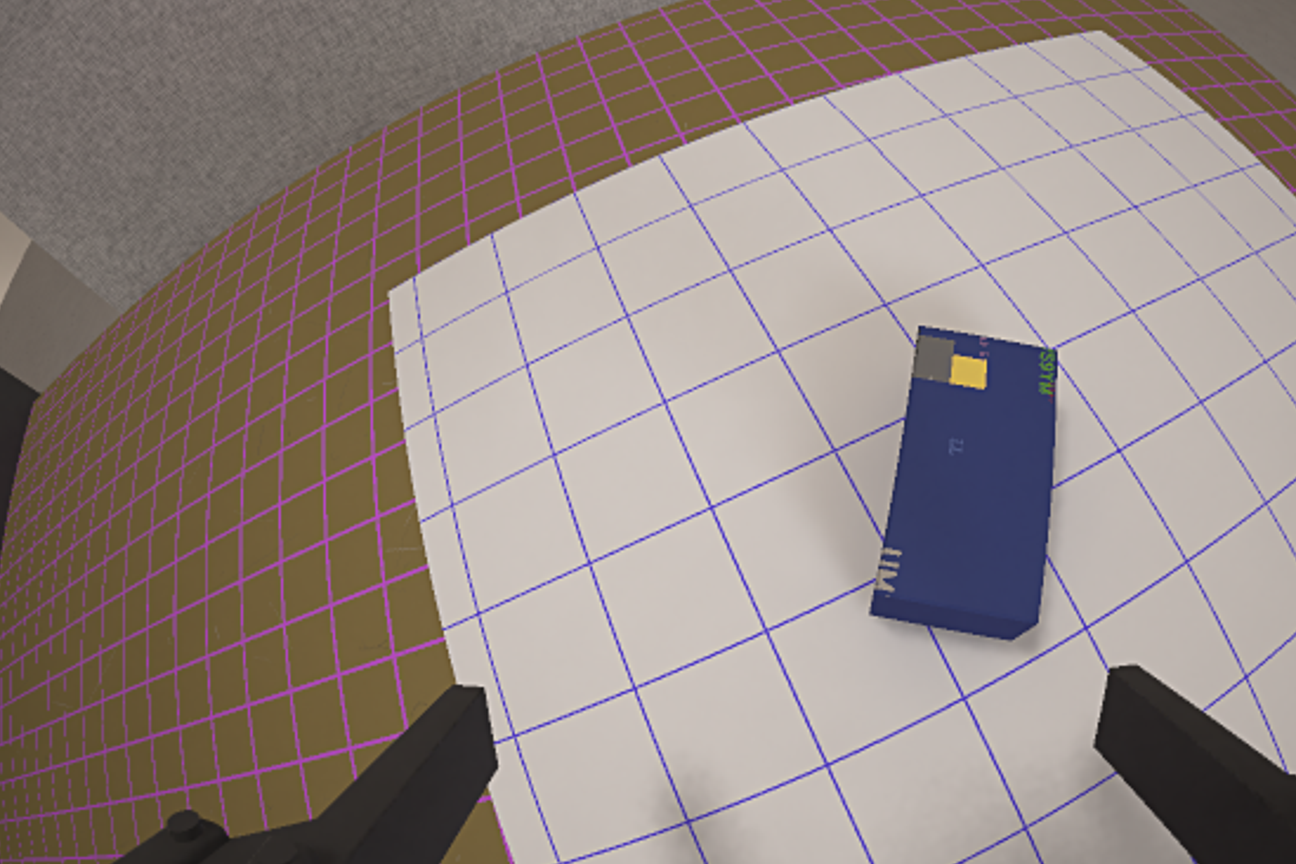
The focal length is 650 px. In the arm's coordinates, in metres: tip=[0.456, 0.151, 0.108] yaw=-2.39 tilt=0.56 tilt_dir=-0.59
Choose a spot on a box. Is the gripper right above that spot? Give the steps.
Box: pixel (971, 487)
Where the gripper would land: (821, 737)
Error right in the picture ≈ 0.040 m
Error up in the picture ≈ 0.056 m
Picture right, in the arm's axes = (cos(yaw), sin(yaw)) = (cos(-2.39), sin(-2.39)) = (-0.731, -0.683)
Picture up, in the arm's axes = (-sin(yaw), cos(yaw)) = (0.683, -0.731)
Move = error right × picture right + error up × picture up = 0.040 × (-0.731, -0.683) + 0.056 × (0.683, -0.731) = (0.009, -0.068) m
Goal = tip + move = (0.456, 0.151) + (0.009, -0.068) = (0.465, 0.083) m
Distance to move = √(0.009² + (-0.068)²) = 0.069 m
Lined up (within 0.02 m)? 0.069 ≥ 0.02, so no
